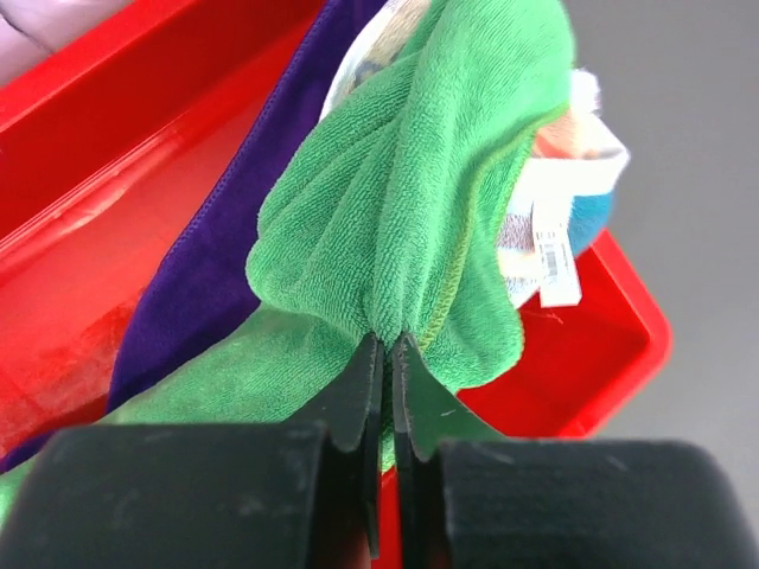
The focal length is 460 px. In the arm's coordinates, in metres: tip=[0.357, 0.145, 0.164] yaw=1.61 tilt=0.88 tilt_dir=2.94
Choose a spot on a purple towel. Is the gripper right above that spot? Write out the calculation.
Purple towel: pixel (197, 296)
Spot straight below the gripper: (326, 310)
Error right in the picture ≈ -0.077 m
Error up in the picture ≈ 0.010 m
Picture right, in the arm's axes = (cos(yaw), sin(yaw)) = (cos(1.61), sin(1.61)) = (-0.039, 0.999)
Picture up, in the arm's axes = (-sin(yaw), cos(yaw)) = (-0.999, -0.039)
Move = error right × picture right + error up × picture up = -0.077 × (-0.039, 0.999) + 0.010 × (-0.999, -0.039) = (-0.007, -0.077) m
Goal = tip + move = (0.357, 0.145) + (-0.007, -0.077) = (0.350, 0.068) m
Distance to move = √((-0.007)² + (-0.077)²) = 0.077 m
Lined up (within 0.02 m)? 0.077 ≥ 0.02, so no
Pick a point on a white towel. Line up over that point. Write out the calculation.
White towel: pixel (557, 197)
Spot straight below the gripper: (326, 310)
Error right in the picture ≈ 0.093 m
Error up in the picture ≈ 0.057 m
Picture right, in the arm's axes = (cos(yaw), sin(yaw)) = (cos(1.61), sin(1.61)) = (-0.039, 0.999)
Picture up, in the arm's axes = (-sin(yaw), cos(yaw)) = (-0.999, -0.039)
Move = error right × picture right + error up × picture up = 0.093 × (-0.039, 0.999) + 0.057 × (-0.999, -0.039) = (-0.061, 0.091) m
Goal = tip + move = (0.357, 0.145) + (-0.061, 0.091) = (0.296, 0.236) m
Distance to move = √((-0.061)² + 0.091²) = 0.110 m
Lined up already (within 0.02 m)? 0.110 ≥ 0.02, so no
